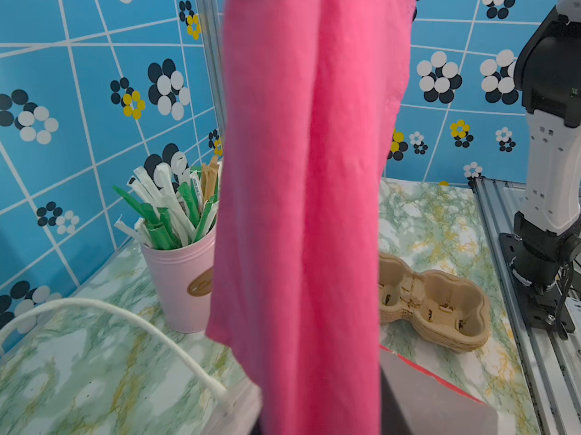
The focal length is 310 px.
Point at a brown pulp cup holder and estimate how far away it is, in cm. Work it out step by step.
Location: (438, 300)
Endpoints: (421, 335), (441, 271)
Size in the image = sqrt((441 - 421)**2 + (335 - 271)**2) = 67 px
Actual size ~ 10.3 cm
Distance from the camera = focal length * actual size / size in the image = 310 * 10.3 / 67 = 47.7 cm
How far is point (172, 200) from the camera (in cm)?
37.8
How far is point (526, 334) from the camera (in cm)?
46.6
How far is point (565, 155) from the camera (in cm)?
36.1
